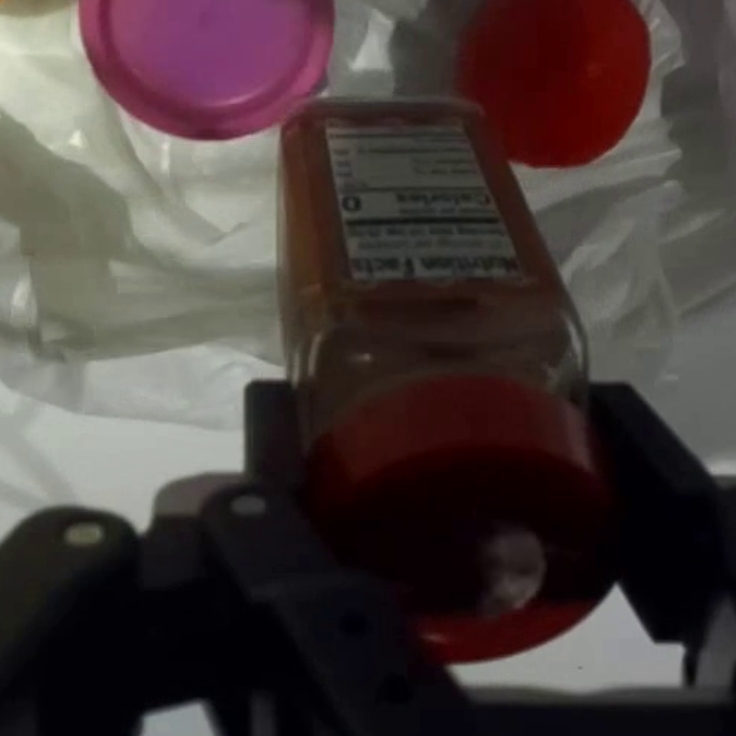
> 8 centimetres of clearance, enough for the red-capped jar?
yep
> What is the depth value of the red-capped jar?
15.6 centimetres from the camera.
